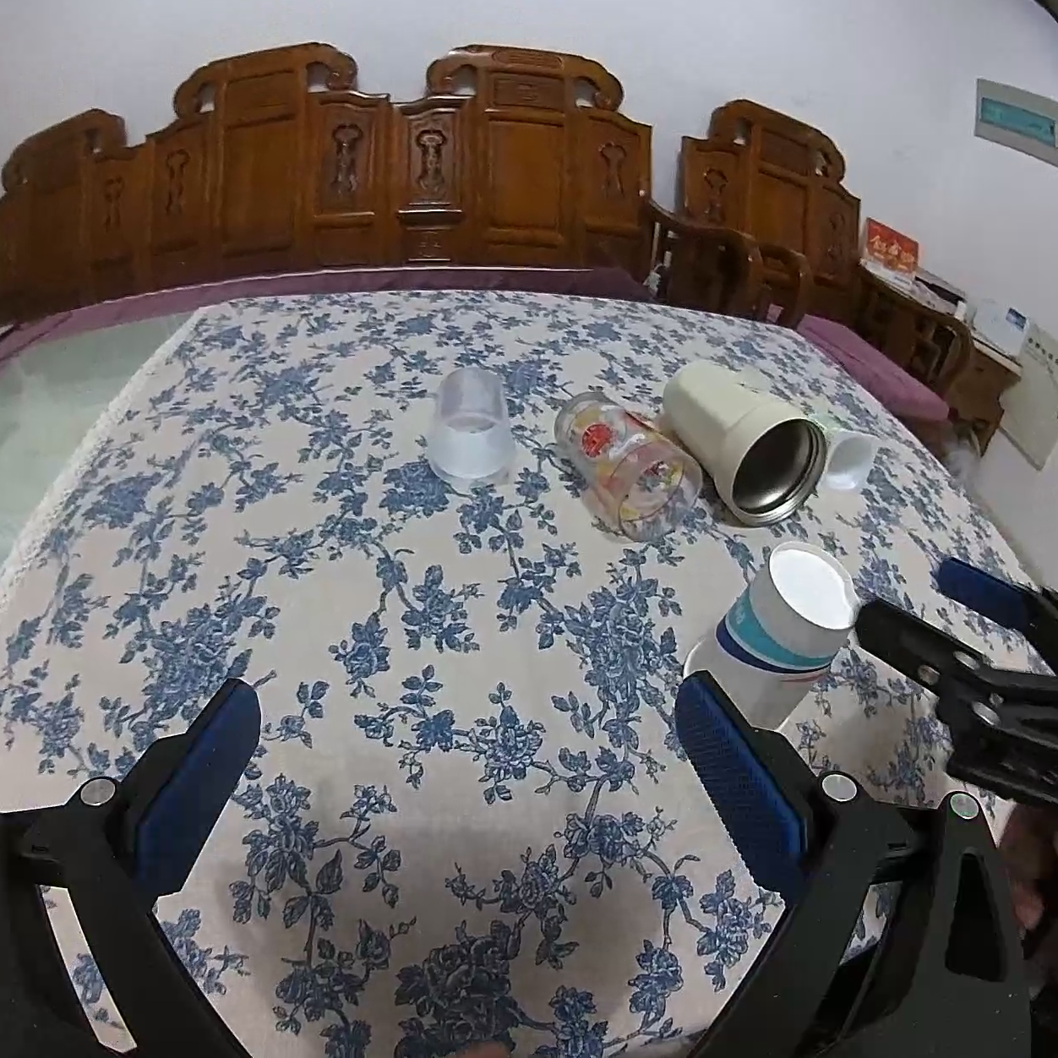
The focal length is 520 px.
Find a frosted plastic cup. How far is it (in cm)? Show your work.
Pixel: (471, 445)
Opposite edges: (432, 427), (510, 427)
Size in the image = 510 - 432 = 78 px
Real size ≈ 5.4 cm
Distance = focal length * real size / size in the image = 520 * 5.4 / 78 = 36.0 cm
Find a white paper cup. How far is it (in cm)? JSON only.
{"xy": [777, 640], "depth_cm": 18.9}
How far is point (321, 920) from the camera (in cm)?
15.9
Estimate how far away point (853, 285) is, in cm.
123.2
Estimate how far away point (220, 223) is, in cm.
110.5
